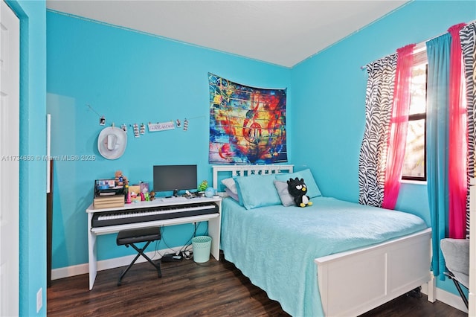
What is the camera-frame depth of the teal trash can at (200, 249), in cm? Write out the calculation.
Opposite edges: (201, 235), (201, 263)
True size parallel to the image plane ≈ 33.6 cm
Size in the image = 263 − 235 = 28 px
Focal length ≈ 220 px
Depth = focal length × true size / size in the image = 220 × 33.6 / 28 = 264.0 cm
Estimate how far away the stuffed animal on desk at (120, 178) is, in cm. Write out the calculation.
Opposite edges: (119, 170), (119, 186)
True size parallel to the image plane ≈ 17.5 cm
Size in the image = 186 − 170 = 16 px
Depth = focal length × true size / size in the image = 220 × 17.5 / 16 = 240.6 cm
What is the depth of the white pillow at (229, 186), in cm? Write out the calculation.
Opposite edges: (221, 180), (237, 193)
True size parallel to the image plane ≈ 27.2 cm
Size in the image = √((237 − 221)² + (193 − 180)²) = 21 px
Depth = focal length × true size / size in the image = 220 × 27.2 / 21 = 285.0 cm
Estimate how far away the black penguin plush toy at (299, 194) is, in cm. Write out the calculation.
Opposite edges: (295, 177), (304, 207)
True size parallel to the image plane ≈ 36.0 cm
Size in the image = √((304 − 295)² + (207 − 177)²) = 31 px
Depth = focal length × true size / size in the image = 220 × 36.0 / 31 = 255.5 cm
